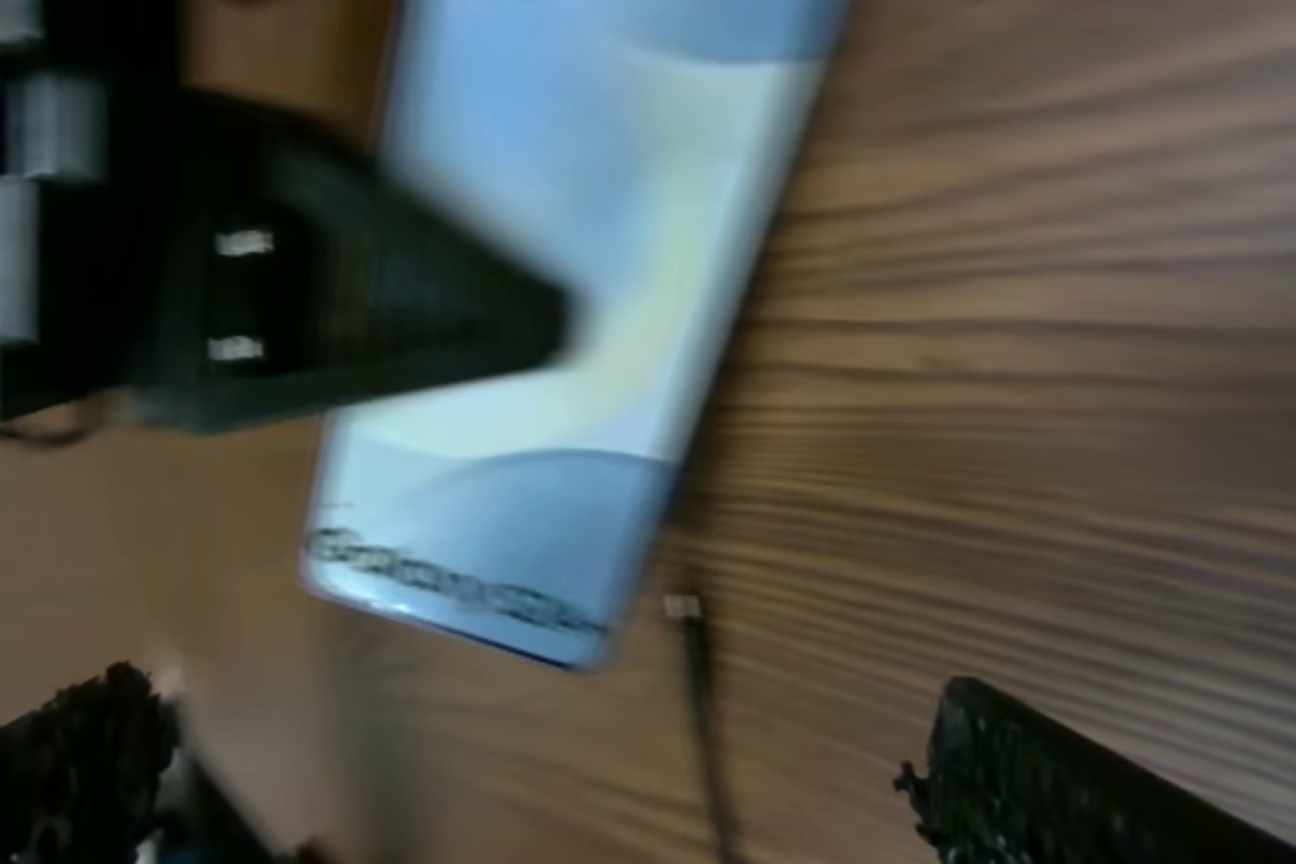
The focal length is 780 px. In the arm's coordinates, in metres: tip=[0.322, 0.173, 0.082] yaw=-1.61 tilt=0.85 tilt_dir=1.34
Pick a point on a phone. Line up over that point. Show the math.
Phone: at (598, 118)
Going straight down, the gripper lands at: (916, 516)
Gap right in the image: about -0.056 m
Gap up in the image: about 0.075 m
Image right, in the arm's axes = (cos(yaw), sin(yaw)) = (cos(-1.61), sin(-1.61)) = (-0.039, -0.999)
Image up, in the arm's axes = (-sin(yaw), cos(yaw)) = (0.999, -0.039)
Move = gap right * image right + gap up * image up = -0.056 * (-0.039, -0.999) + 0.075 * (0.999, -0.039) = (0.077, 0.053) m
New position = tip + move = (0.322, 0.173) + (0.077, 0.053) = (0.399, 0.226) m
Length of the move = sqrt(0.077^2 + 0.053^2) = 0.093 m
Lined up before the move (within 0.02 m)? 0.093 >= 0.02, so no
